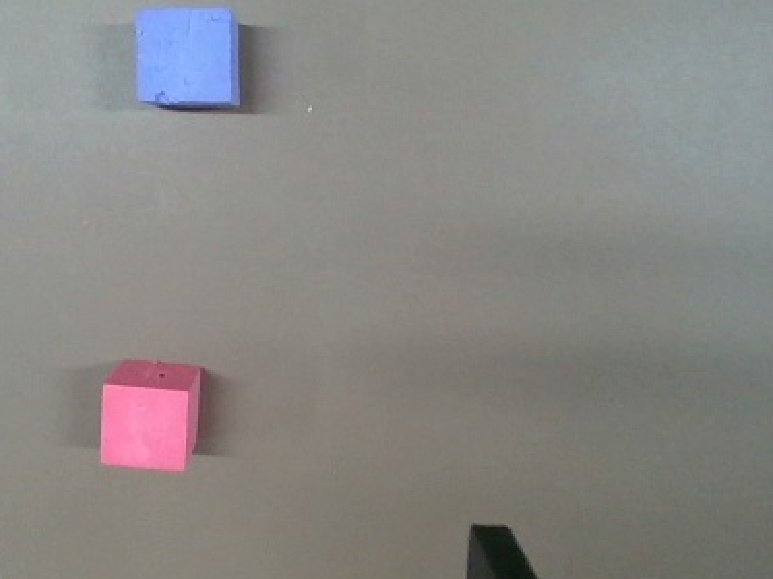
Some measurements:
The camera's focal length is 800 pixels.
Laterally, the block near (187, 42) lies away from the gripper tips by 5 centimeters left.
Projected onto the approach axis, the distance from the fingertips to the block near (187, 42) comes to 36 centimeters.
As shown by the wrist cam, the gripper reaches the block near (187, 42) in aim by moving up.
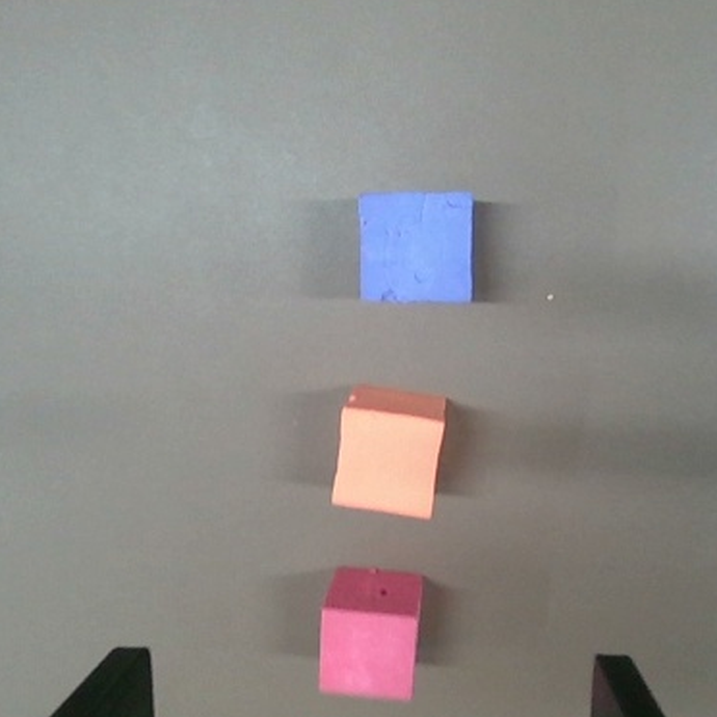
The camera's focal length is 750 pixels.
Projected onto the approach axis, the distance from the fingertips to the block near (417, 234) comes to 26 centimeters.
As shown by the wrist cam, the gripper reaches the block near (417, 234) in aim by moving up.
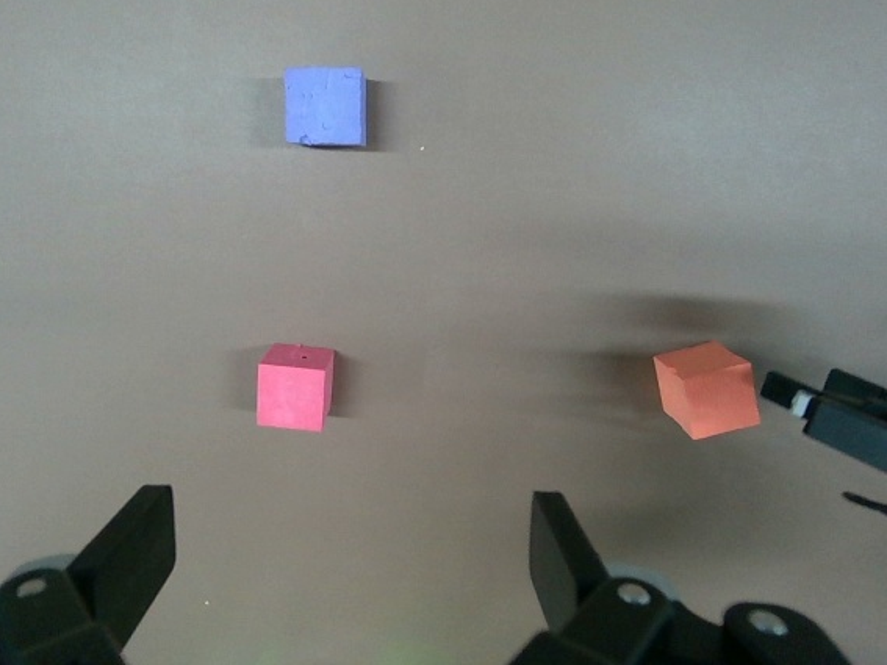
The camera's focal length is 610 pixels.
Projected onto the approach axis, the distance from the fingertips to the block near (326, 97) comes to 34 centimeters.
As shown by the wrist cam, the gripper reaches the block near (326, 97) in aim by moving up.
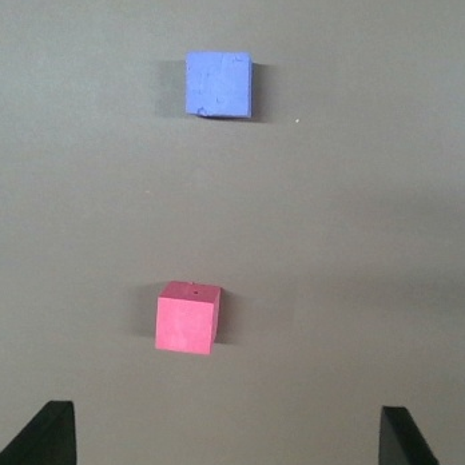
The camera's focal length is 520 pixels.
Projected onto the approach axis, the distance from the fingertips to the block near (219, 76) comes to 35 centimeters.
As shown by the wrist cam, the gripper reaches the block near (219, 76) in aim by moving up.
